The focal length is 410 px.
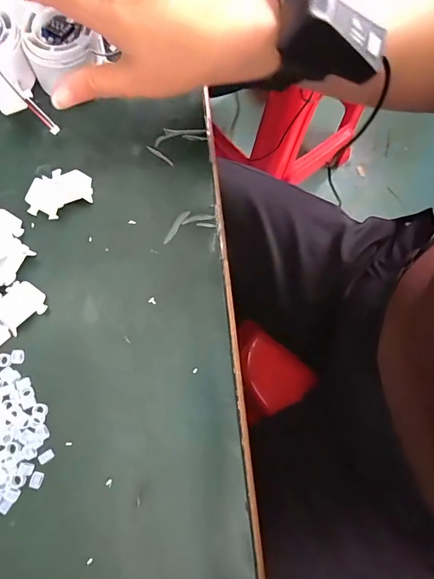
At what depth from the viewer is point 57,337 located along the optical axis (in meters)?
0.272

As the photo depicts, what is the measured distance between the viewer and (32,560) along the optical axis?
24.2 centimetres

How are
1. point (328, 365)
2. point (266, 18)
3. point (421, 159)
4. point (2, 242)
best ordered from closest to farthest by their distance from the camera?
point (266, 18) < point (2, 242) < point (328, 365) < point (421, 159)

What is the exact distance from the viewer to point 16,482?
0.248 metres

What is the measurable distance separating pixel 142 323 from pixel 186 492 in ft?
0.360

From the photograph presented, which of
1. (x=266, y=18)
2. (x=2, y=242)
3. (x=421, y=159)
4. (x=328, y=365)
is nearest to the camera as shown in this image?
(x=266, y=18)

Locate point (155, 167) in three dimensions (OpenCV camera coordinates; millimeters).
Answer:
(-51, -99, 313)

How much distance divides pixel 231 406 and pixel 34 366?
0.438 feet

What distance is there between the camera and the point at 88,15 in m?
0.239

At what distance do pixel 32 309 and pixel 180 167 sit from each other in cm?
15.4

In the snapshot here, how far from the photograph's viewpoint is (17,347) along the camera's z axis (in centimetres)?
26.7

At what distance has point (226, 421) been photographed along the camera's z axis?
0.269m

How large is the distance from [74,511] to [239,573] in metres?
0.105

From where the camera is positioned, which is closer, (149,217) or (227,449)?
(227,449)

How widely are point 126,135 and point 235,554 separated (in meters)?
0.303

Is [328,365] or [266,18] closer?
[266,18]

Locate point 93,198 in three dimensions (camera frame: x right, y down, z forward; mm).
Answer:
(-98, -72, 300)

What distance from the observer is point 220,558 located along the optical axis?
0.256 meters

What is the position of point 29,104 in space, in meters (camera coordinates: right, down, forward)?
(-0.145, -0.143, 0.289)

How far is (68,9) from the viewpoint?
0.242 metres

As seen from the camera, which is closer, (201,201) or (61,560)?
(61,560)

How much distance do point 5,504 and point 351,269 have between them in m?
0.393

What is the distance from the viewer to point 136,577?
0.247 meters
